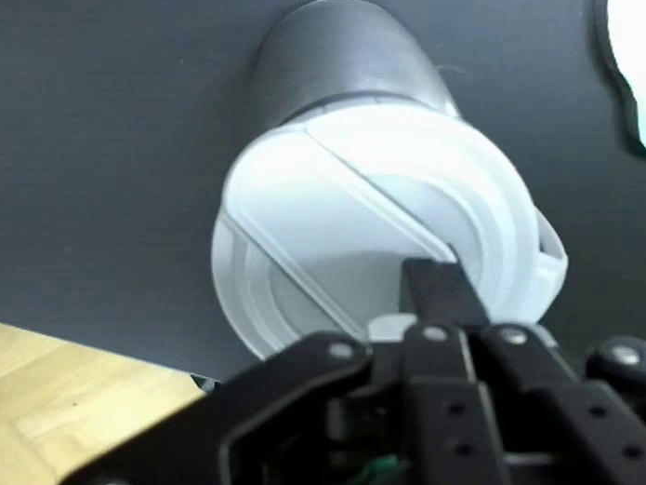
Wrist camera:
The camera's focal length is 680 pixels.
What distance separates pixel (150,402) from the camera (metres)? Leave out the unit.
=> 1.444
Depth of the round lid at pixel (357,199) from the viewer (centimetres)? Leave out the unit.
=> 16.9
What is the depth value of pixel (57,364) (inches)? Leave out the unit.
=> 54.6
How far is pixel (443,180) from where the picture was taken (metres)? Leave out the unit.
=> 0.172
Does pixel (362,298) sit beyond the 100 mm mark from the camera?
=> Yes.
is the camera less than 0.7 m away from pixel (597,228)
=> Yes.
